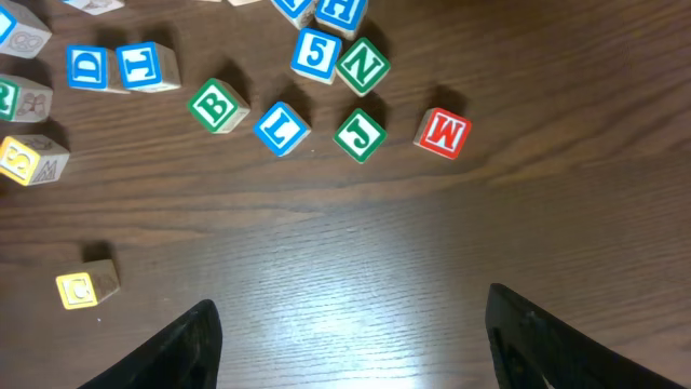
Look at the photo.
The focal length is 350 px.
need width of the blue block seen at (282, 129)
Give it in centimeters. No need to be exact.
3 cm

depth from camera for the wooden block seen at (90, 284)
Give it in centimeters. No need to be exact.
29 cm

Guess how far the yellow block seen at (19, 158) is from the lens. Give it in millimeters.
274 mm

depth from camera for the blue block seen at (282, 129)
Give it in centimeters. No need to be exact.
26 cm

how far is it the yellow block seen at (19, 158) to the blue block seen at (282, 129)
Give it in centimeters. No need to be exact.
21 cm

